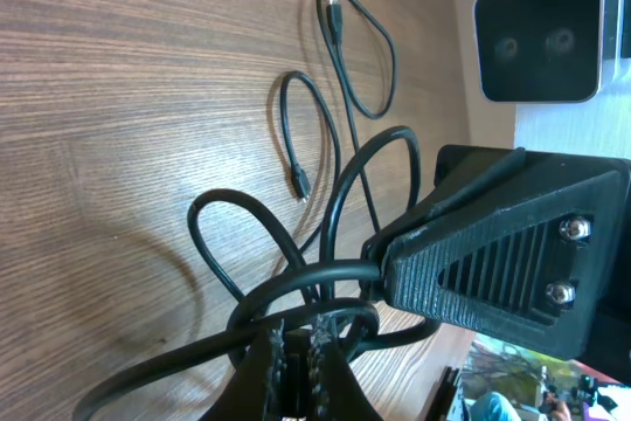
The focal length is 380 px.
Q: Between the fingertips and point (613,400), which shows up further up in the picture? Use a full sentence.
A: The fingertips are further up in the picture.
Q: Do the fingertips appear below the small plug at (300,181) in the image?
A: Yes.
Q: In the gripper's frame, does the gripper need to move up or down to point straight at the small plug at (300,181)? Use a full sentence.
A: For pointing at the small plug at (300,181), the required vertical shift in the gripper frame is down.
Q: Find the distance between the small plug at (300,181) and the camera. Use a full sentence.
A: The distance from the camera to the small plug at (300,181) is 12.7 inches.
